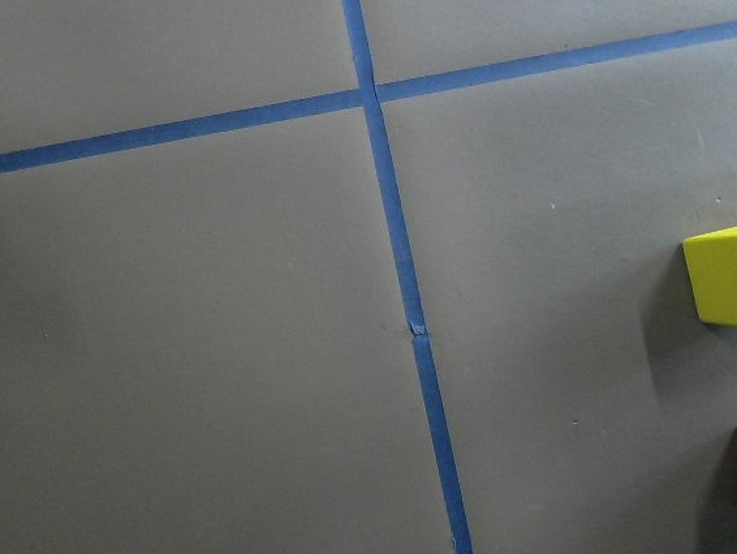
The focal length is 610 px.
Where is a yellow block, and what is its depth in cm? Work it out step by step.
Pixel: (732, 262)
Edges: (730, 228), (730, 325)
Apparent size = 325 - 228 = 97 px
True size ~ 5.1 cm
Distance from the camera = focal length * true size / apparent size = 610 * 5.1 / 97 = 32.1 cm
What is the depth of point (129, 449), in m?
0.323
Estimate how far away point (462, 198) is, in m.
0.341
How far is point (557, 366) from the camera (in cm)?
34.4
